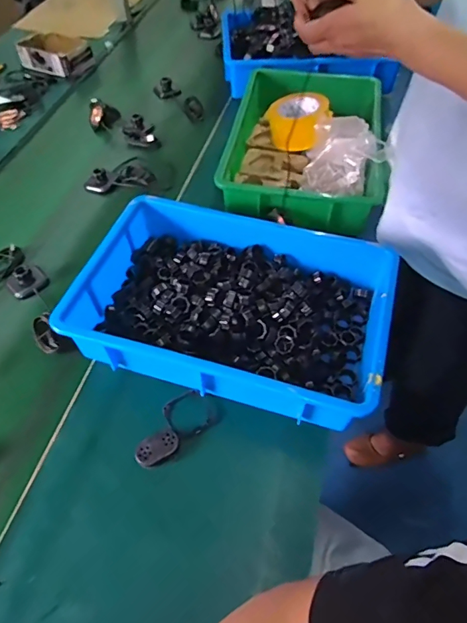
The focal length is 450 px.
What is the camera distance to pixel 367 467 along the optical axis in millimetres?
1253

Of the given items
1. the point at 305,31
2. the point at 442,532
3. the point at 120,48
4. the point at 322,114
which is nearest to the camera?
the point at 305,31

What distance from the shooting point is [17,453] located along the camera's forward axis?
22.55 inches

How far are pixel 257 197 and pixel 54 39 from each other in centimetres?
85.6

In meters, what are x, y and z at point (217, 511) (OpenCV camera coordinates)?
(-0.020, 0.240, 0.537)

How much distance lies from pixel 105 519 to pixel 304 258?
0.45m

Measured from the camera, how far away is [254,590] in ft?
1.65

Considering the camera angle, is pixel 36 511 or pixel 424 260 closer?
pixel 36 511

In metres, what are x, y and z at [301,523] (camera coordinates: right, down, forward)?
(0.084, 0.260, 0.548)

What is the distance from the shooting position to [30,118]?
1.05 meters

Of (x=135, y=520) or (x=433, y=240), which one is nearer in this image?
(x=135, y=520)

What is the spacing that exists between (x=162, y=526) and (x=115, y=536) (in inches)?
2.10

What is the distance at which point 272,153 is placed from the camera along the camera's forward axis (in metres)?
0.87

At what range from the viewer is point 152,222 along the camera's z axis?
0.74 metres

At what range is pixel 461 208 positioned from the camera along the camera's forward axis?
1.974ft

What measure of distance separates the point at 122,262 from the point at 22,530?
386mm

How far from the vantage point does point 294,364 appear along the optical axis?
0.60 meters

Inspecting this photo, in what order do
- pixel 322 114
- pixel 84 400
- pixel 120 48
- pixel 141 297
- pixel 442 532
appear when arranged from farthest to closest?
pixel 120 48 → pixel 442 532 → pixel 322 114 → pixel 141 297 → pixel 84 400

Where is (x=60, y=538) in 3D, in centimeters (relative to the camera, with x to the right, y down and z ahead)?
(-19.2, 25.1, 49.5)

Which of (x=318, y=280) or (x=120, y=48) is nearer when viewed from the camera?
(x=318, y=280)

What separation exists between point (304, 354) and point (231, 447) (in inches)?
6.10

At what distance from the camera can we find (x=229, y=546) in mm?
521

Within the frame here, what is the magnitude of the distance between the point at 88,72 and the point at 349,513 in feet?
4.49
